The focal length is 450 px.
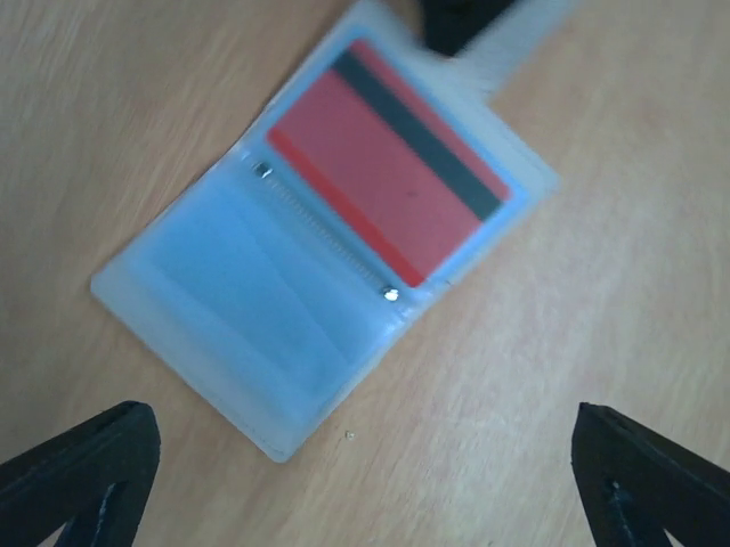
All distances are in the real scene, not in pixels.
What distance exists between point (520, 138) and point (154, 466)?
0.179m

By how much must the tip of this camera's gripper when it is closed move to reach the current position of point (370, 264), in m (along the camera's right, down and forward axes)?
(0.003, -0.036, 0.088)

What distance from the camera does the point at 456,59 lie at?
19.1cm

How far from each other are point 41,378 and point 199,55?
0.145m

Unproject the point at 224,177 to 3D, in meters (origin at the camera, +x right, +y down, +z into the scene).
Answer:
(-0.056, -0.038, 0.182)

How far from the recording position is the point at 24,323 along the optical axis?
17.4cm

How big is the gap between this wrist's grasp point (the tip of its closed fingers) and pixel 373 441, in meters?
0.094

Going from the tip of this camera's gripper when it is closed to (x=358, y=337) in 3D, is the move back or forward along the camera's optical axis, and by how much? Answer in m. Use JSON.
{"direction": "forward", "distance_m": 0.087}

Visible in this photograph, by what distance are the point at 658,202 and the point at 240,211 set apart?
182mm

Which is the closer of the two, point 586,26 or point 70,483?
point 70,483

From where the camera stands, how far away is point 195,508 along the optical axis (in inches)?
6.93

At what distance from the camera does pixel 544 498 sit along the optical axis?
0.186 m

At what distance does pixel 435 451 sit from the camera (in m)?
0.184

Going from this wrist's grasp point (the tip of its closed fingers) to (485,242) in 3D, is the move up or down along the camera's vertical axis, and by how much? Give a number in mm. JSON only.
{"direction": "up", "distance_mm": 46}

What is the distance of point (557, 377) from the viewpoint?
189 mm

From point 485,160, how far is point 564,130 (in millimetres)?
39

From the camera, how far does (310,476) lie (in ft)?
0.590

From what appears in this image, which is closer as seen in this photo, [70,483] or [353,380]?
[70,483]

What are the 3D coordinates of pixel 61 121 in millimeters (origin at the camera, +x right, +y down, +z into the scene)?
(-122, -60, 179)

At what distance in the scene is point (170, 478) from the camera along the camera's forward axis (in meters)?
0.176

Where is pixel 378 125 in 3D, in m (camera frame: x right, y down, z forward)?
(0.007, -0.060, 0.185)

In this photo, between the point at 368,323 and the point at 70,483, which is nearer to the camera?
the point at 70,483

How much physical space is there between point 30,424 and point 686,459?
21.0 centimetres

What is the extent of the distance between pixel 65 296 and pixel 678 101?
0.901ft

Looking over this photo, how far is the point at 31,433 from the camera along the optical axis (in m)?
0.173
